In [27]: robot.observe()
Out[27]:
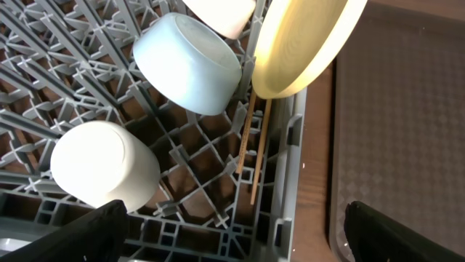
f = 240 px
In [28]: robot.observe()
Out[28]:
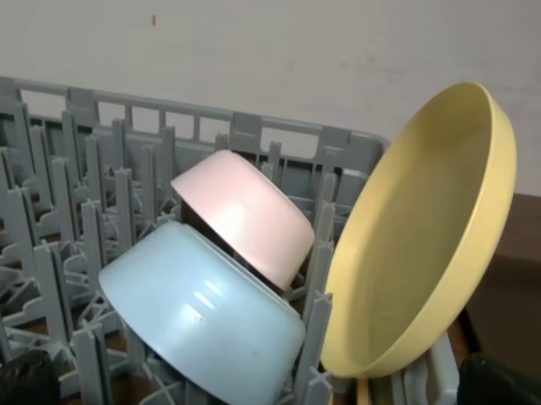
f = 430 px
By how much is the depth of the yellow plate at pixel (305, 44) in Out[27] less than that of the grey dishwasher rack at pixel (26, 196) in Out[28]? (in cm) 5.0 centimeters.
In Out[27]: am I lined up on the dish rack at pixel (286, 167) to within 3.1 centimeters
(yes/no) No.
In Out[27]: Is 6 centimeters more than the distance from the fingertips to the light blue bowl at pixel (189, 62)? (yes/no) No.
